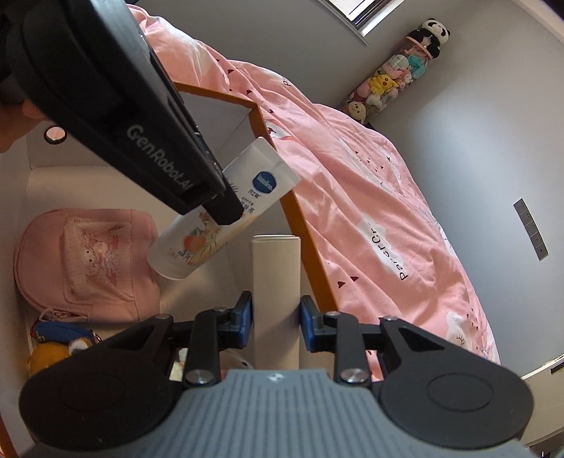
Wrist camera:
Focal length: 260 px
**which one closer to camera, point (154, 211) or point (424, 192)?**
point (154, 211)

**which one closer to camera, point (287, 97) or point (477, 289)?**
point (287, 97)

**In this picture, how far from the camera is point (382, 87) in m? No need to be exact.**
1.7

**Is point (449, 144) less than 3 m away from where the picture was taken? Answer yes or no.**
yes

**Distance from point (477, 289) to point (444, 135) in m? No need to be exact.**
1.1

